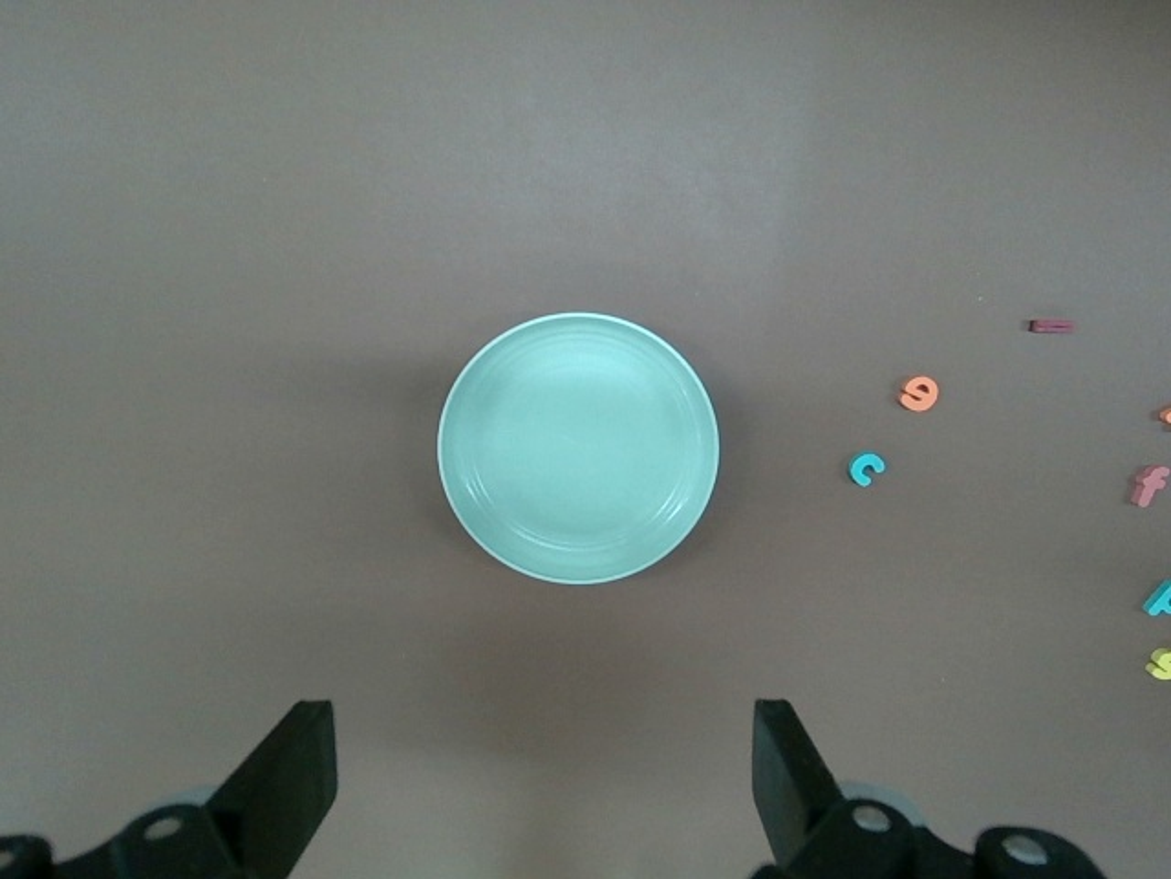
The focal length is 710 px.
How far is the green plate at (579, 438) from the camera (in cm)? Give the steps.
Actual size ≈ 19.6 cm
Edges: (438, 448), (718, 448)
Size in pixels = 718 − 438 = 280 px
Depth = focal length × actual size ÷ size in pixels = 710 × 19.6 ÷ 280 = 49.7 cm
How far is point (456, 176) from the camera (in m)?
0.48
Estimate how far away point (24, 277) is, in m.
0.49
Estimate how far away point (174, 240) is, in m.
0.49
